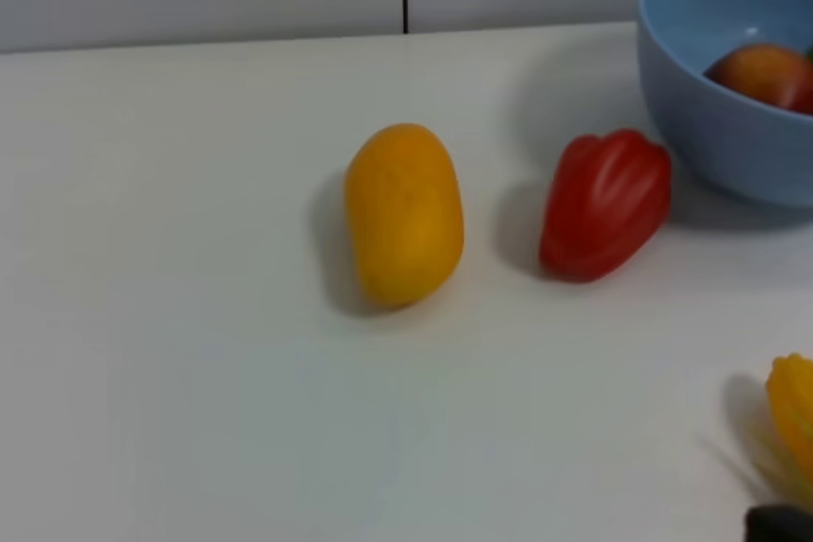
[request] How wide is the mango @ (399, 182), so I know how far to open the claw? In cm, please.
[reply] 5.5 centimetres
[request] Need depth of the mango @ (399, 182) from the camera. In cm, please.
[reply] 40.4 centimetres
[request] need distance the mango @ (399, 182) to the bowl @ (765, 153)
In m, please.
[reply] 0.166 metres
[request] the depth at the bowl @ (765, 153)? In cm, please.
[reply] 40.8 centimetres
